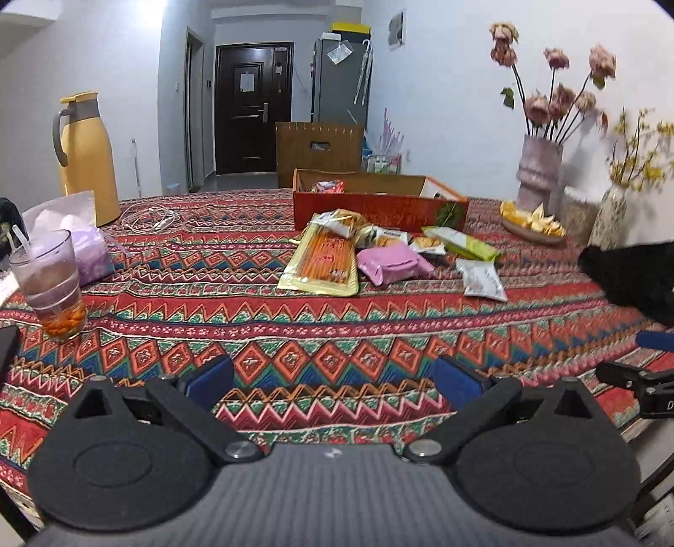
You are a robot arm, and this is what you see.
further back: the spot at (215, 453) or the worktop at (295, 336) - The worktop at (295, 336).
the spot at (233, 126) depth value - 416 centimeters.
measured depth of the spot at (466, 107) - 124 centimeters.
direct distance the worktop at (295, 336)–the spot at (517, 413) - 24 centimeters.
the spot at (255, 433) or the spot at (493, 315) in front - The spot at (255, 433).
